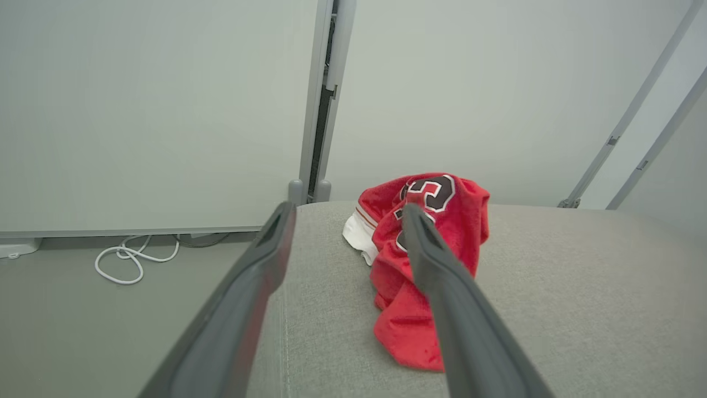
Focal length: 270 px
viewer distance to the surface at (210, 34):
50.8 centimetres
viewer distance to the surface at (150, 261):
70.9 centimetres
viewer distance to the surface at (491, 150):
86.8 centimetres
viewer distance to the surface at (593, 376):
26.5 centimetres
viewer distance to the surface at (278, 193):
75.1 centimetres
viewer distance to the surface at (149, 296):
62.8 centimetres
